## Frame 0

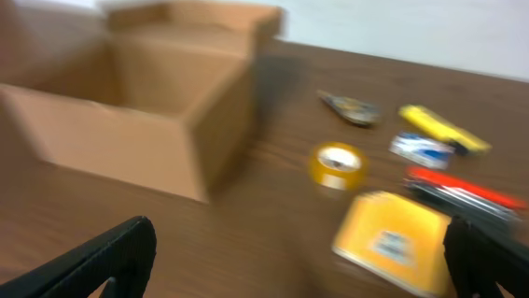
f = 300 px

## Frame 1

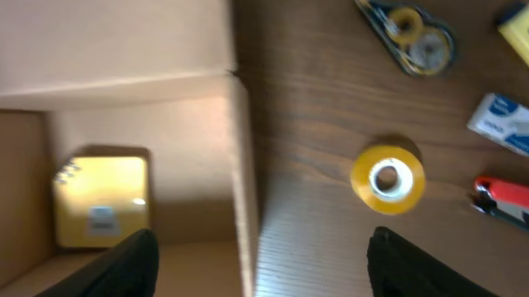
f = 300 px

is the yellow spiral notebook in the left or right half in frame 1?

Left.

